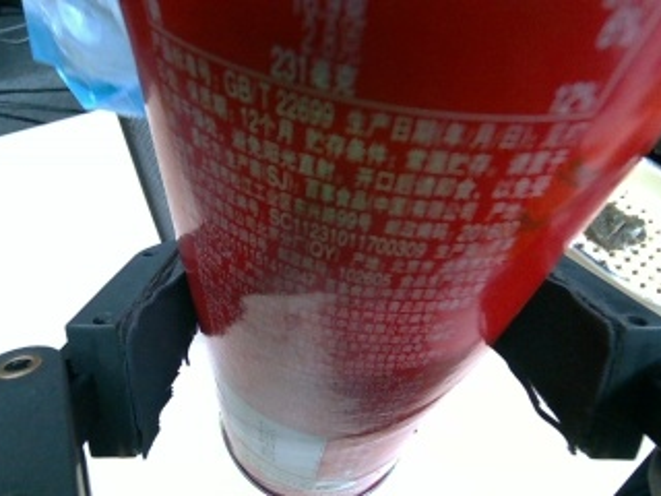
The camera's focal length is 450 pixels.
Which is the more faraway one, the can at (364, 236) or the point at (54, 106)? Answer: the point at (54, 106)
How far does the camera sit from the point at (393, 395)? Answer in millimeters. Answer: 77 mm
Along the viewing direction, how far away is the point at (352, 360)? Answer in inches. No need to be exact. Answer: 3 in
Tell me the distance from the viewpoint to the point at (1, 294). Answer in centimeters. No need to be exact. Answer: 36 cm
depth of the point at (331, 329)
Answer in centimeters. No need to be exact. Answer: 6 cm
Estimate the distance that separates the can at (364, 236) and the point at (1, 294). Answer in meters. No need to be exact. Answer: 0.42 m
